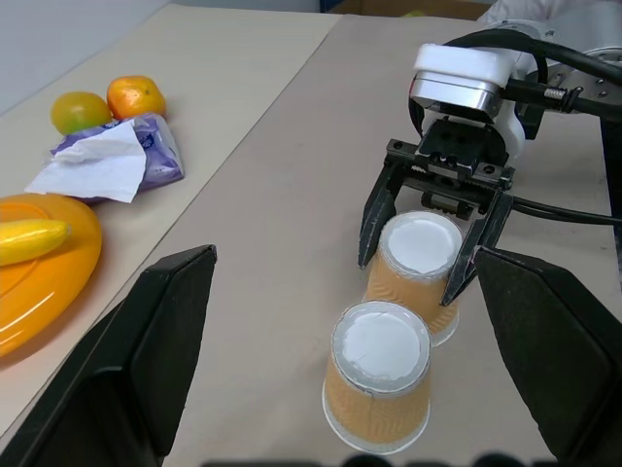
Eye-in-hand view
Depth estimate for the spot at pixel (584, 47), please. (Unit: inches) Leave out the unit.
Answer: 8.6
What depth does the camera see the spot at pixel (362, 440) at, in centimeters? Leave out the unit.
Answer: 22.4
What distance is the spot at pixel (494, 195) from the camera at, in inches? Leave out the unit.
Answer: 9.1
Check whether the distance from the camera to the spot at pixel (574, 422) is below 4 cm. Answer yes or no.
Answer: no
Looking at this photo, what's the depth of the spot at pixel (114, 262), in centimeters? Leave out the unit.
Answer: 35.1
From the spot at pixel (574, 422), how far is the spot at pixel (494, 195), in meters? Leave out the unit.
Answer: 0.188
